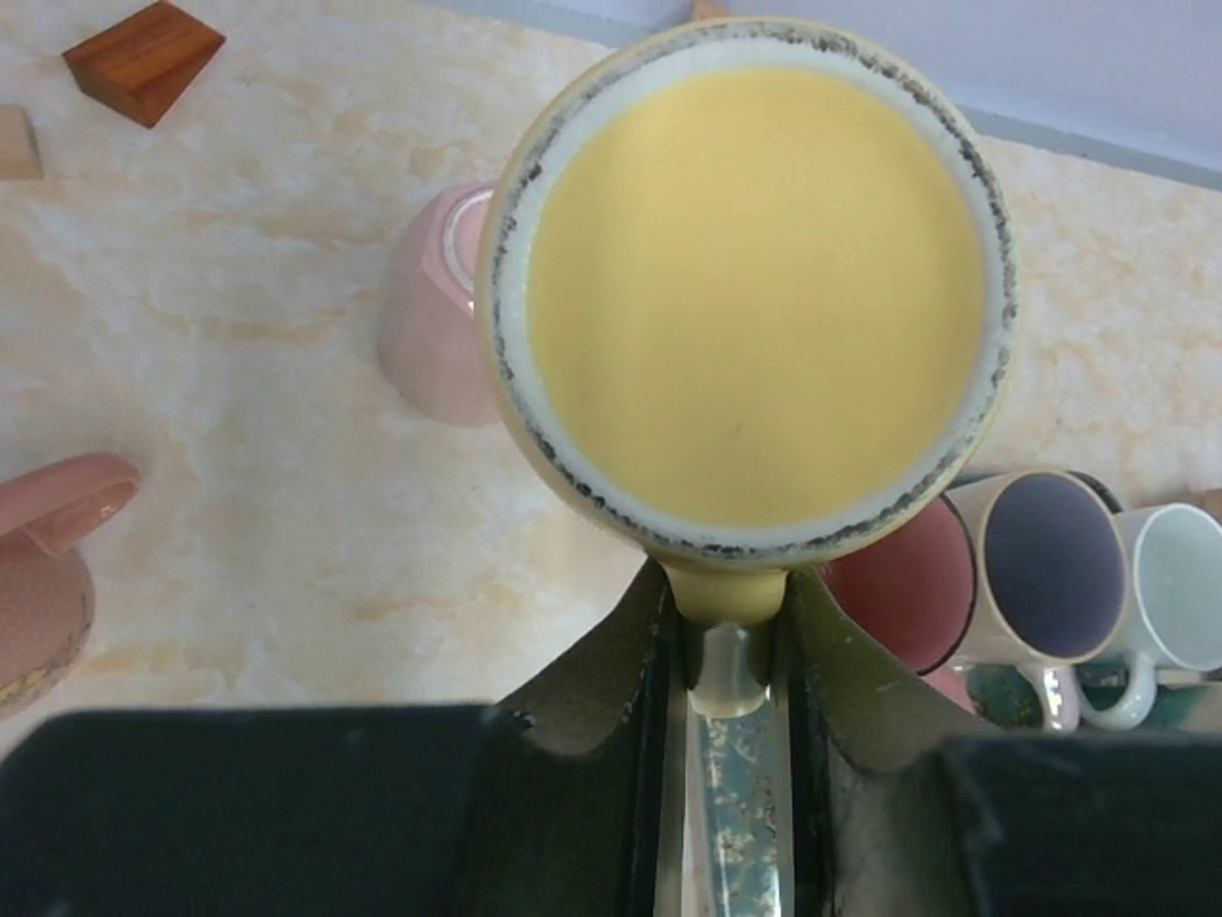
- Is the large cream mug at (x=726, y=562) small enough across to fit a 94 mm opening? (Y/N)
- Y
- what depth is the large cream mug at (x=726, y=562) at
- 91 mm
